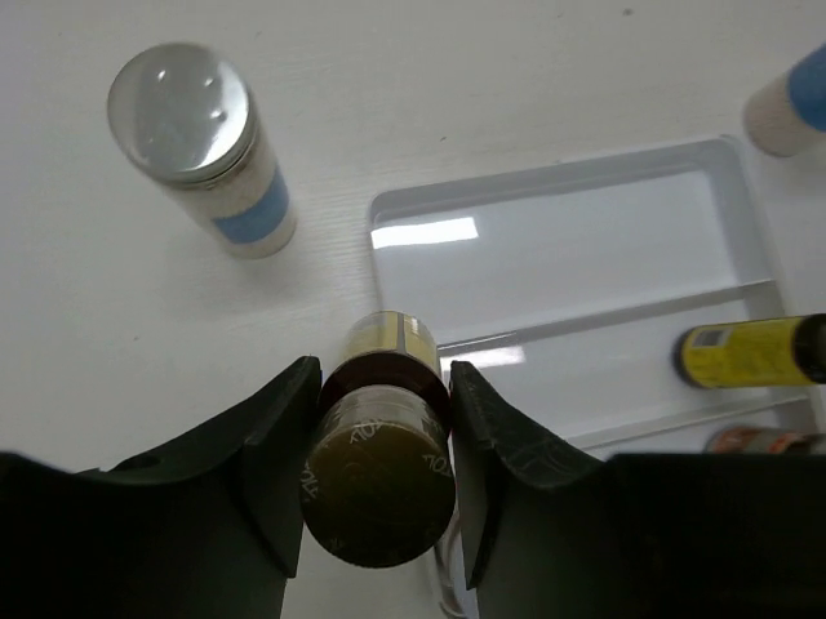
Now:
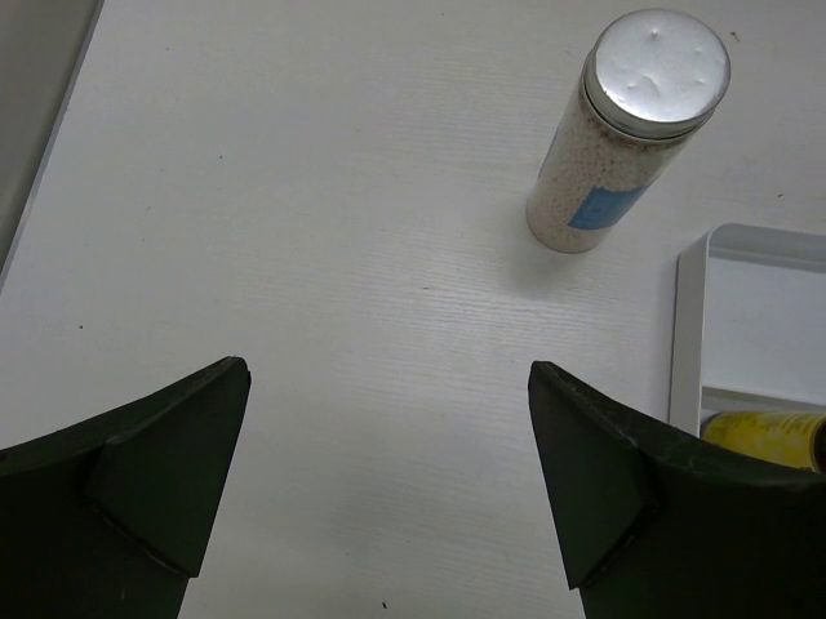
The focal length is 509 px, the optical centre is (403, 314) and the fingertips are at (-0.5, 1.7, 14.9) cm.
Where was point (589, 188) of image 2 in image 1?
[211, 221]
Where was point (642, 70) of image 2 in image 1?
[160, 124]
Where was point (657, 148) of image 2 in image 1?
[220, 184]
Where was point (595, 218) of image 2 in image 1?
[246, 233]
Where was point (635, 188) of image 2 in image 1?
[251, 206]
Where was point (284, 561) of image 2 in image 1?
out of view
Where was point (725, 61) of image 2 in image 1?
[242, 83]
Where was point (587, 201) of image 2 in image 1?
[222, 228]
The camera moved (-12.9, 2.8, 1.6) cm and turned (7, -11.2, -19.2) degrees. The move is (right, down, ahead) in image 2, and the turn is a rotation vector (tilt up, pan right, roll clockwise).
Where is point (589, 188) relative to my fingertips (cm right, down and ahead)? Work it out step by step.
Match in image 1: (211, 221)
Lens distortion: small
Corrected for the turn = (211, 221) rotated by (-7, 11.2, 19.2) degrees = (347, 248)
Parallax in x = 347 - 589 = -242 px
Pixels from centre = 347 - 403 = -56 px
Depth = (focal length · move right - pixels from centre · move ahead) / parallax = (509 · (-12.9) - (-56) · 1.6) / (-242) = (-6566.1 - (-89.6)) / (-242) = -6476.5 / (-242) = 26.8 cm
Right of the camera = (x - centre x) · depth / focal length = (589 - 403) · 26.8 / 509 = 9.8 cm
Down from the camera = (y - centre y) · depth / focal length = (188 - 314) · 26.8 / 509 = -6.6 cm
From the fingertips = (right, down, depth) - fingertips = (9.8, -6.6, 26.8) - (-0.5, 1.7, 14.9) = (10.3, -8.3, 11.9) cm
Would the fingertips close on that exact spot? no
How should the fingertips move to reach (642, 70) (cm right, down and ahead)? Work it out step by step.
Match in image 1: (160, 124)
Lens distortion: small
Corrected for the turn = (160, 124) rotated by (-7, 11.2, 19.2) degrees = (336, 154)
Parallax in x = 336 - 642 = -306 px
Pixels from centre = 336 - 403 = -67 px
Depth = (focal length · move right - pixels from centre · move ahead) / parallax = (509 · (-12.9) - (-67) · 1.6) / (-306) = (-6566.1 - (-107.2)) / (-306) = -6458.9 / (-306) = 21.1 cm
Right of the camera ≈ 10.1 cm
Down from the camera ≈ -10.3 cm
From the fingertips = (right, down, depth) - fingertips = (10.1, -10.3, 21.1) - (-0.5, 1.7, 14.9) = (10.6, -12.0, 6.2) cm
Would the fingertips close on that exact spot? no
